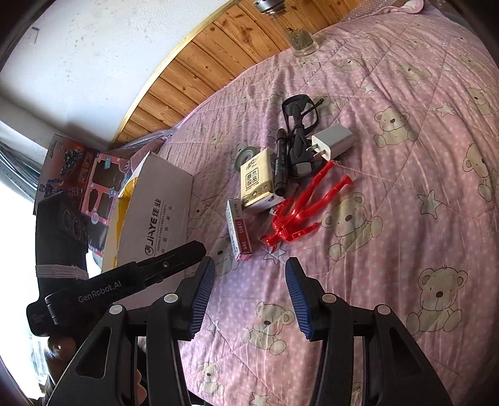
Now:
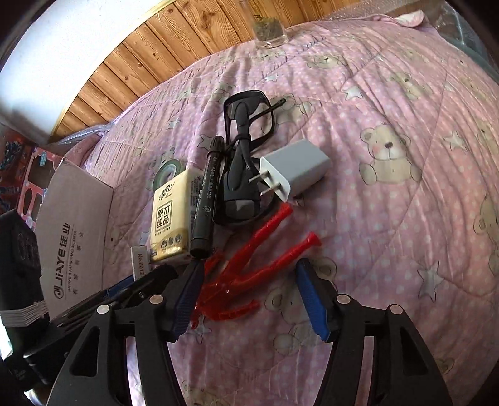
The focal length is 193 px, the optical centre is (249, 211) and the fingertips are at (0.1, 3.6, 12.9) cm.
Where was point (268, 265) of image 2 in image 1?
[322, 198]
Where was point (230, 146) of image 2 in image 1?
[291, 134]
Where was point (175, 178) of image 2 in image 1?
[256, 155]
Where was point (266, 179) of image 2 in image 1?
[316, 149]
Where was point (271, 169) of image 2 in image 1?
[318, 142]
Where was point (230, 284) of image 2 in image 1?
[299, 212]
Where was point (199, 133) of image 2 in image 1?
[266, 127]
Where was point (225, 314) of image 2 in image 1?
[296, 233]
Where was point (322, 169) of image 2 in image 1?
[351, 140]
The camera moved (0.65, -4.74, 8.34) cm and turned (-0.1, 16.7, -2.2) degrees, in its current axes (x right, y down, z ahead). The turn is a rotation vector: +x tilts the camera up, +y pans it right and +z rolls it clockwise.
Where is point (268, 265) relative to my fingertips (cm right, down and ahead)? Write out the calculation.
Same point in image 1: (322, 198)
Lens distortion: small
With the camera's turn undone = (322, 198) rotated by (0.1, -16.7, 2.2) degrees = (263, 200)
Disparity in y = 200 - 265 = -65 px
Pixels from centre = 200 - 211 = -11 px
Depth = (focal length · move down - pixels from centre · move ahead) / disparity = (193 · (-4.74) - (-11) · 8.34) / (-65) = (-914.82 - (-91.74)) / (-65) = -823.08 / (-65) = 12.7 cm
Right of the camera = (x - centre x) · depth / focal length = (268 - 249) · 12.7 / 193 = 1.3 cm
Down from the camera = (y - centre y) · depth / focal length = (265 - 211) · 12.7 / 193 = 3.6 cm
Offset = (right, down, depth) - fingertips = (1.3, 3.6, 12.7) - (0.1, 3.6, 12.9) = (1.2, 0.0, -0.2) cm
Between the fingers? yes
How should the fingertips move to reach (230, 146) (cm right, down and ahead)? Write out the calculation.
Same point in image 1: (291, 134)
Lens distortion: too large to triangulate
Depth by eye ≈ 17.0 cm
Right of the camera ≈ -1.7 cm
Down from the camera ≈ -6.0 cm
Offset = (right, down, depth) - fingertips = (-1.7, -6.0, 17.0) - (0.1, 3.6, 12.9) = (-1.8, -9.6, 4.1) cm
Between the fingers? no
